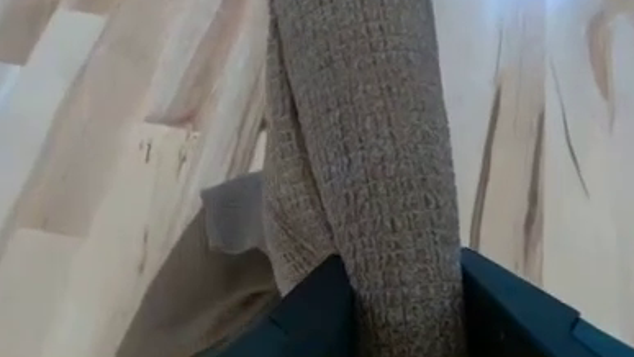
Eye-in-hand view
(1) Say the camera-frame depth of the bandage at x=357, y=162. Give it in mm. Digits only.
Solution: 91
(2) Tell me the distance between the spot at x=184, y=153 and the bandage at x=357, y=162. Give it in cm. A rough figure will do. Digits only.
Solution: 28
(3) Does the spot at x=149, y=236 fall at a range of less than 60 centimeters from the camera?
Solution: yes
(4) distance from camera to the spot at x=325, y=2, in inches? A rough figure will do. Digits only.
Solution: 4
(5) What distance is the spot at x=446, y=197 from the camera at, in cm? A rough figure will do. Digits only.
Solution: 9
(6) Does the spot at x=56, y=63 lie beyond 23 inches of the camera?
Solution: no
